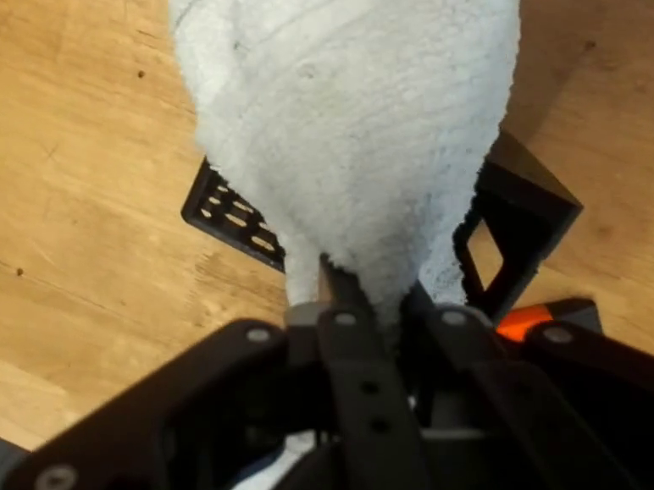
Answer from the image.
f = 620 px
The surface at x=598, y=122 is 0.0 cm above the work surface.
